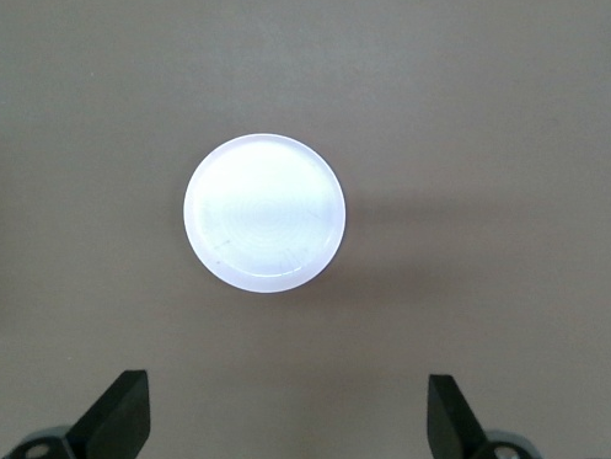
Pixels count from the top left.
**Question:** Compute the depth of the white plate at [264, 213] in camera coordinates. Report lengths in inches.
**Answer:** I'd estimate 22.1 inches.

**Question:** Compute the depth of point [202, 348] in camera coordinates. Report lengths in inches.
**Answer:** Its depth is about 23.8 inches.

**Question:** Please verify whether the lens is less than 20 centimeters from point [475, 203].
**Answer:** No.

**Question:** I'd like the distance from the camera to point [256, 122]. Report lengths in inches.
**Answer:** The camera is 21.4 inches from point [256, 122].

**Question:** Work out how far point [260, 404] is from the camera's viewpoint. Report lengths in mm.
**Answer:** 617 millimeters or so.

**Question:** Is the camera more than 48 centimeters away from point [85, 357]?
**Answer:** Yes.

